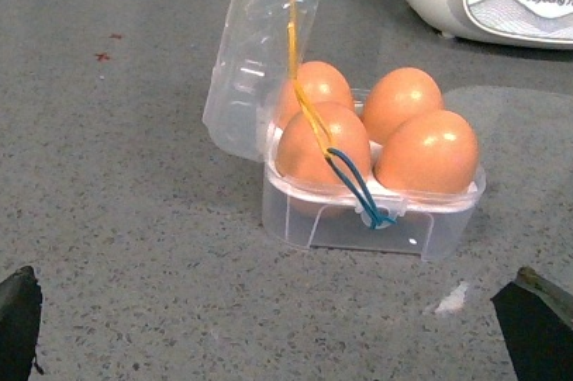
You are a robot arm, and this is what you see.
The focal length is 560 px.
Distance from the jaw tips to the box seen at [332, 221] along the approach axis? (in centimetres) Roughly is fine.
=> I'd say 13 cm.
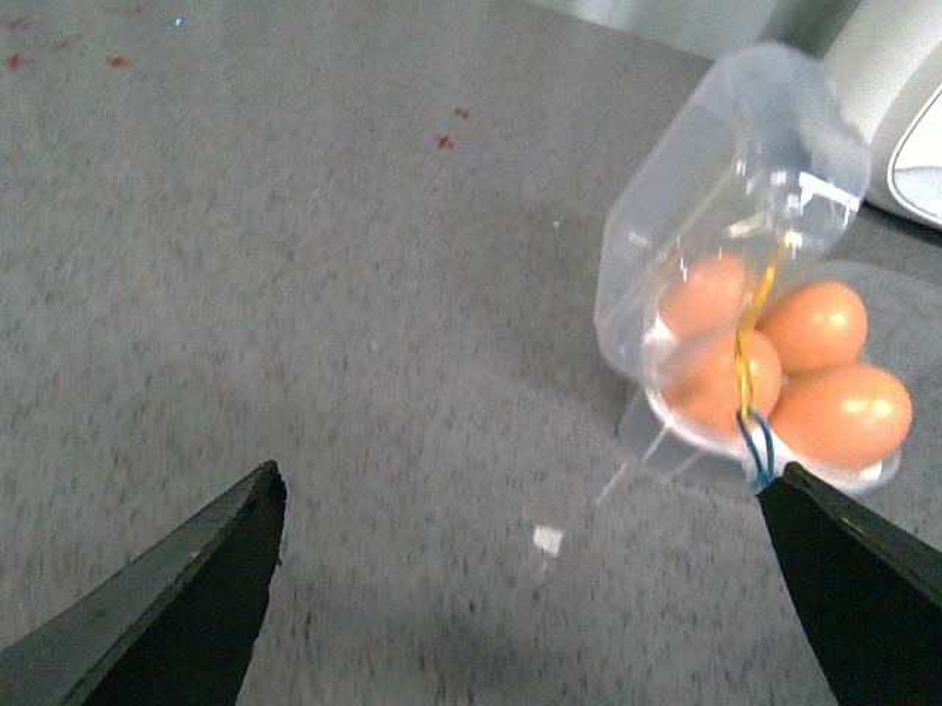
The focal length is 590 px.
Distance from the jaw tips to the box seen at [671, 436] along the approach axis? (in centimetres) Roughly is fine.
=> I'd say 10 cm.
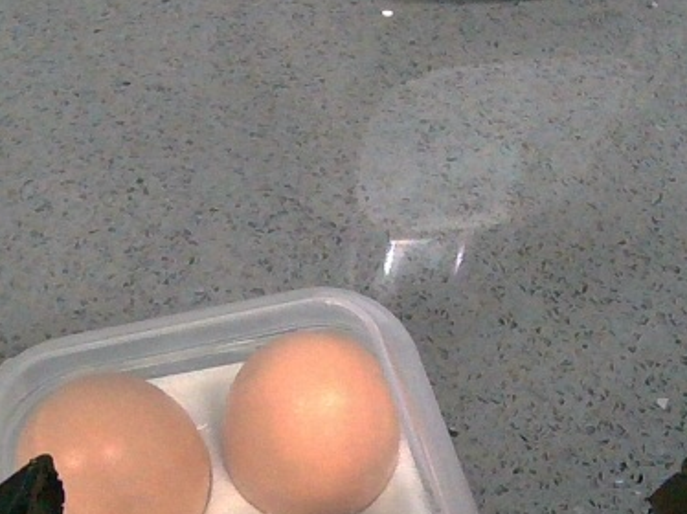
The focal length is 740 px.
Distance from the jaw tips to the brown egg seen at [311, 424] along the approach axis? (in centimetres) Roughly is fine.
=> I'd say 4 cm.
